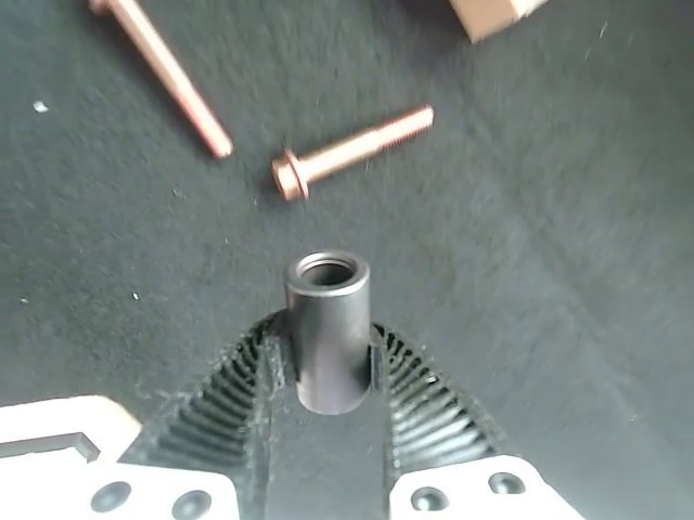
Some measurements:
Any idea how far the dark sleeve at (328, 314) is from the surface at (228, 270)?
My estimate is 12.6 centimeters.
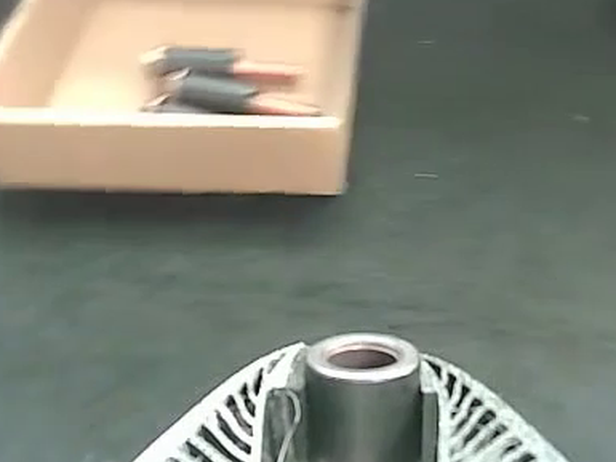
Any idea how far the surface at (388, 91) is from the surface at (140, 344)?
My estimate is 18.2 centimeters.
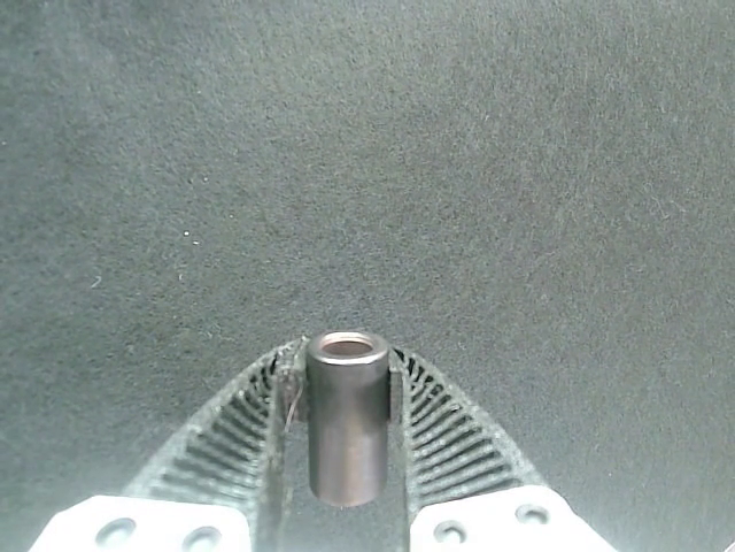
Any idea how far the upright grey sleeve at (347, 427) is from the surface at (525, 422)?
My estimate is 11.7 centimeters.
